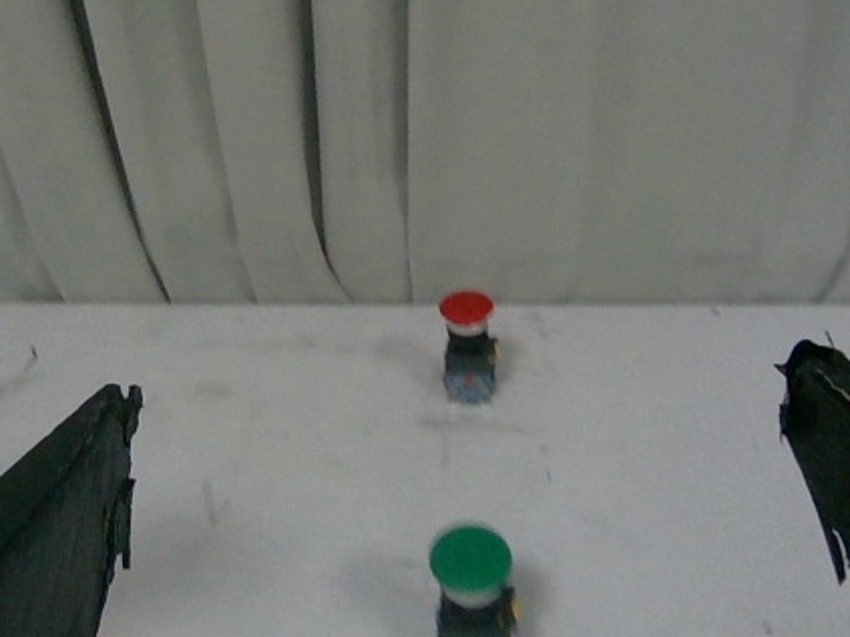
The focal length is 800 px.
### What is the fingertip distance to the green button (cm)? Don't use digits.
Thirty-one centimetres.

